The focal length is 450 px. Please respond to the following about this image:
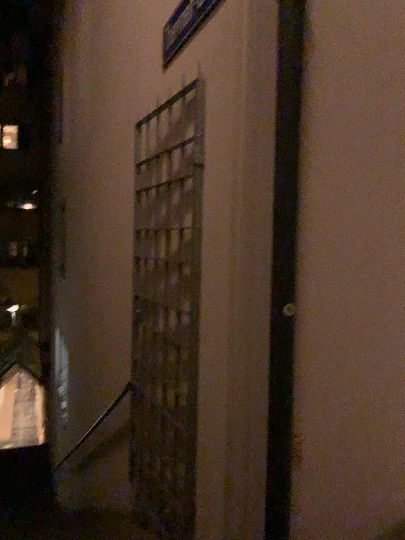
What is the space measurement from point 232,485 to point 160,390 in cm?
79

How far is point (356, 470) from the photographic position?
6.83 feet

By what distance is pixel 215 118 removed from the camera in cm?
163

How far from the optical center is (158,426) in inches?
89.2

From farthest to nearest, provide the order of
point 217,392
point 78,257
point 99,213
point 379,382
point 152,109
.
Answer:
point 78,257 → point 99,213 → point 152,109 → point 379,382 → point 217,392

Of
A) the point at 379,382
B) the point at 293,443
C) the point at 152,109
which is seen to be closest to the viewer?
the point at 293,443

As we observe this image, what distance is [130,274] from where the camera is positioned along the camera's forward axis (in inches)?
116

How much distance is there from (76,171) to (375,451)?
3.79 meters

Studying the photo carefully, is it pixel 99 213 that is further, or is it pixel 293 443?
pixel 99 213

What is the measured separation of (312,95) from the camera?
1.76 m

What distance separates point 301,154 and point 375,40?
731 millimetres

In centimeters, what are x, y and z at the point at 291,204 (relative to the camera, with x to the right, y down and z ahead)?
(32, -21, 161)

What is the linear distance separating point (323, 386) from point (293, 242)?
66cm

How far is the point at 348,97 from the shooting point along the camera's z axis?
191cm

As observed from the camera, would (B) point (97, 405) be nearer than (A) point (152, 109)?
No

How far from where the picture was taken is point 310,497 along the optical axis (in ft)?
6.13

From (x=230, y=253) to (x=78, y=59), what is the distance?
4233 mm

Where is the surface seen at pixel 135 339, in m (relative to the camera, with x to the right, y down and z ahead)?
(-0.40, 0.46, 2.72)

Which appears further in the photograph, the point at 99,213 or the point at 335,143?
the point at 99,213

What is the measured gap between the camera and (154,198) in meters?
2.38

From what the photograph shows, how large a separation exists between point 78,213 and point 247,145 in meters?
3.24

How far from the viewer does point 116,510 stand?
3.07 metres

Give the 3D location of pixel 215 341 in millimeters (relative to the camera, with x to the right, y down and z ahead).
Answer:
(48, 276, 1594)
